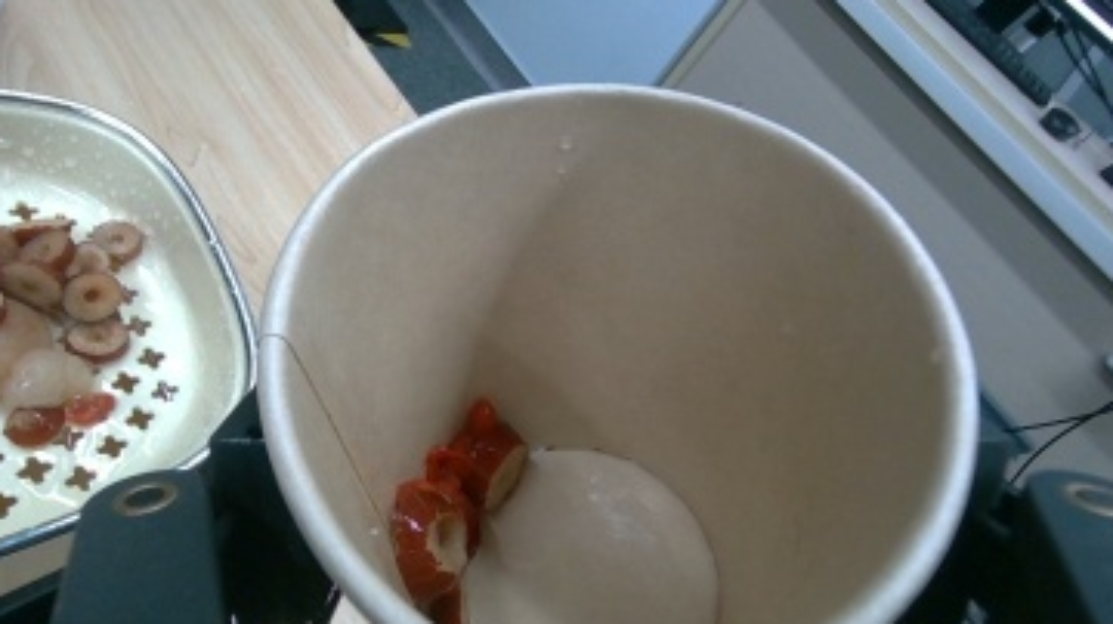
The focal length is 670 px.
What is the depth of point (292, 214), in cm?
40.6
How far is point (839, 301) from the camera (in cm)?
8.7
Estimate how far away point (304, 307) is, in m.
0.076
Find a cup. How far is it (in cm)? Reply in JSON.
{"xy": [622, 378], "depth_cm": 13.8}
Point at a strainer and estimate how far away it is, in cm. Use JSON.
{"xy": [51, 332], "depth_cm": 19.5}
